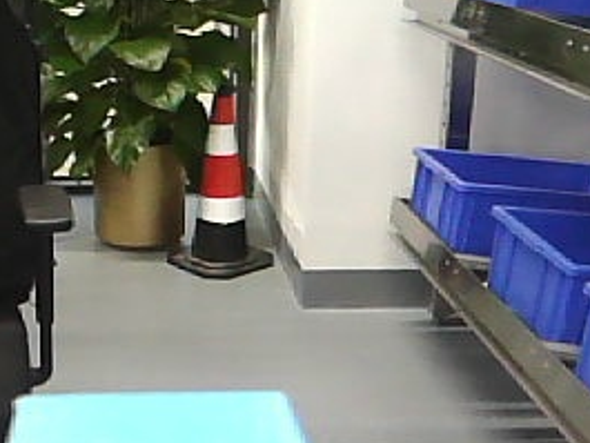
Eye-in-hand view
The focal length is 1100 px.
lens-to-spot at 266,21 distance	11.0 feet
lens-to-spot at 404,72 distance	9.0 feet
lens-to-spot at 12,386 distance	5.1 feet
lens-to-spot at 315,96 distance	9.0 feet
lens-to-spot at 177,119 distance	9.9 feet
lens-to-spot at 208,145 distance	10.0 feet
